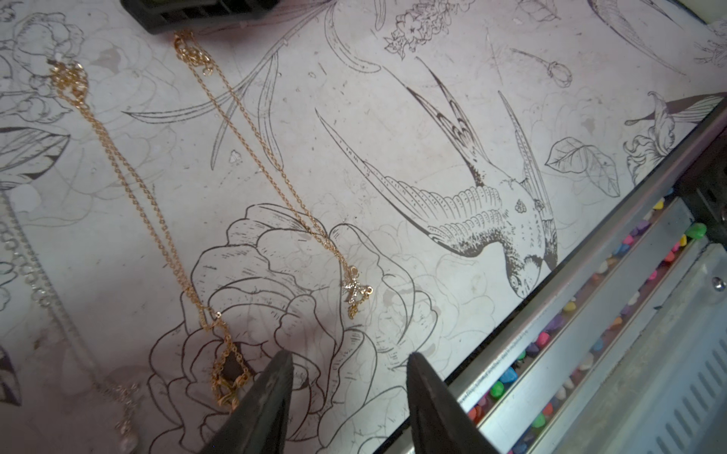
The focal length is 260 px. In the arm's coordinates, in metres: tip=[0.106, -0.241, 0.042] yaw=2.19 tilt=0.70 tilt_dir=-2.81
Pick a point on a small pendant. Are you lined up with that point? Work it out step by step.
Small pendant: pixel (356, 289)
Where the gripper would land if lowered vertically: (335, 342)
Error right in the image ≈ 0.011 m
Error up in the image ≈ 0.025 m
Image right, in the arm's axes = (cos(yaw), sin(yaw)) = (cos(2.19), sin(2.19)) = (-0.580, 0.814)
Image up, in the arm's axes = (-sin(yaw), cos(yaw)) = (-0.814, -0.580)
Move = error right · image right + error up · image up = 0.011 · (-0.580, 0.814) + 0.025 · (-0.814, -0.580) = (-0.027, -0.006) m
New position = tip + move = (0.106, -0.241) + (-0.027, -0.006) = (0.079, -0.247) m
Length of the move = √((-0.027)² + (-0.006)²) = 0.028 m
Lined up (within 0.02 m)? 0.028 ≥ 0.02, so no
